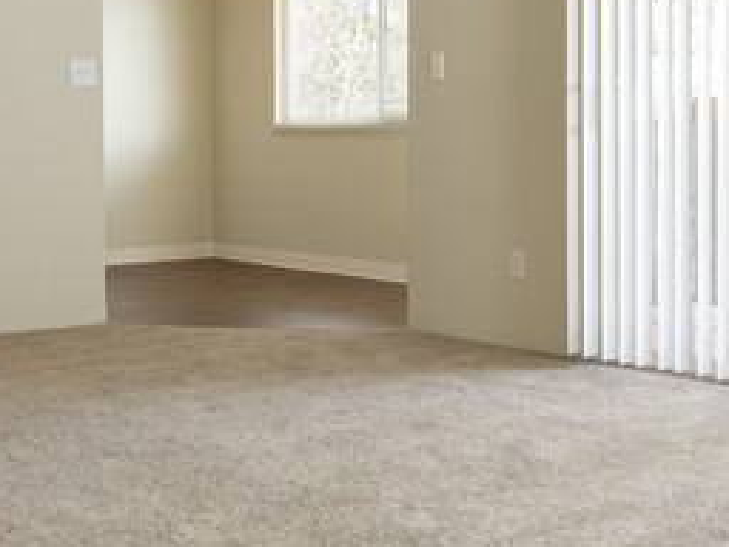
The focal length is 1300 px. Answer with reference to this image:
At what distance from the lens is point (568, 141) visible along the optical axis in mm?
5162

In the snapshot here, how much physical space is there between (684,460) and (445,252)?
7.74ft

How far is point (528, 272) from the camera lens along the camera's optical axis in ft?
17.8

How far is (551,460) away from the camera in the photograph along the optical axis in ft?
11.6

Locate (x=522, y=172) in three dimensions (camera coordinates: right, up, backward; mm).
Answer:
(644, 418, -5413)

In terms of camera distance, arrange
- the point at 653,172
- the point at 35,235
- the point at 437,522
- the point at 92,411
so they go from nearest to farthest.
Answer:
the point at 437,522, the point at 92,411, the point at 653,172, the point at 35,235

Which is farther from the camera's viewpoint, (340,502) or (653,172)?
(653,172)

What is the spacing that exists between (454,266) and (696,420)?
1863mm

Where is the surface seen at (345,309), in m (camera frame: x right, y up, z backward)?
(-0.10, -0.18, -6.72)

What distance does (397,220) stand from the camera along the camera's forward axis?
8.05 metres

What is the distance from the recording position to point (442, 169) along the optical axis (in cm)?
576

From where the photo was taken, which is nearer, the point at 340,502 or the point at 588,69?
the point at 340,502

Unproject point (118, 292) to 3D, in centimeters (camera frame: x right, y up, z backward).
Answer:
(-140, -10, -729)

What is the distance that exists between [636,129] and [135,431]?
7.46 ft

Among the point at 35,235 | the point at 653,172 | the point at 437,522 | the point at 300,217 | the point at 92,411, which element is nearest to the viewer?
the point at 437,522

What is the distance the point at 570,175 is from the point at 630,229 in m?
0.36

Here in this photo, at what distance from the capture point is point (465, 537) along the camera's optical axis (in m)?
2.82

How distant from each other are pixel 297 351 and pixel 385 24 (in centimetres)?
348

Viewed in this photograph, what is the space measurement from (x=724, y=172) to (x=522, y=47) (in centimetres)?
110

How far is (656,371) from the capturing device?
4876 mm

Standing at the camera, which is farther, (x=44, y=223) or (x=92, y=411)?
(x=44, y=223)

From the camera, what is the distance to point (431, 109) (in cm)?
578

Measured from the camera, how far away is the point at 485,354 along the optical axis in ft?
17.3
